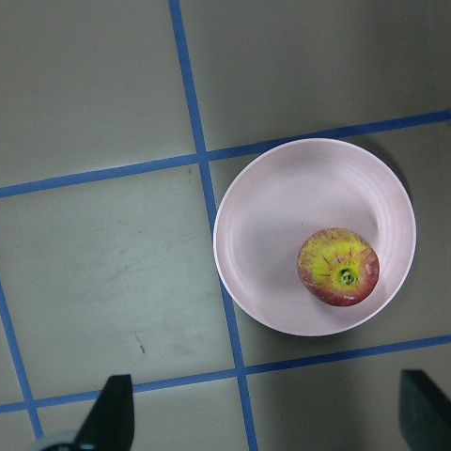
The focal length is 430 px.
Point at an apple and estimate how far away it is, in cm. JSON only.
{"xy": [337, 262], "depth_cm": 38.4}
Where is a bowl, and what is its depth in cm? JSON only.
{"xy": [304, 187], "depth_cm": 44.1}
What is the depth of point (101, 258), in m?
0.46
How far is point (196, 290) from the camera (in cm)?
46.6
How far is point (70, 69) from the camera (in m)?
0.42
